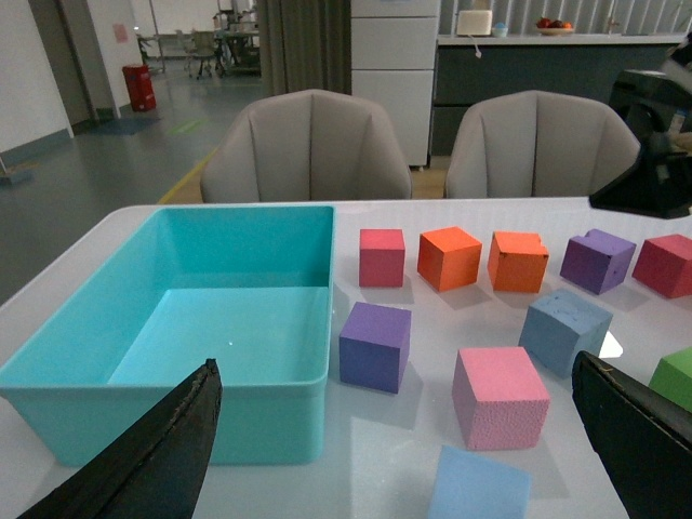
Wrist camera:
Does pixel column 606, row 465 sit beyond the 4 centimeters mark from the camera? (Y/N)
Y
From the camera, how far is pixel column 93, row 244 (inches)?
About 28.0 inches from the camera.
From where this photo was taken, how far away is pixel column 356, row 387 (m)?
0.429 meters or so.
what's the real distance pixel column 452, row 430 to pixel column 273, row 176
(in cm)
It's about 80.5 centimeters.
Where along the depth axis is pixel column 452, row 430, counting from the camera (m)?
The depth is 0.383 meters.
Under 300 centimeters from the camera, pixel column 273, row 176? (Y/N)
Y
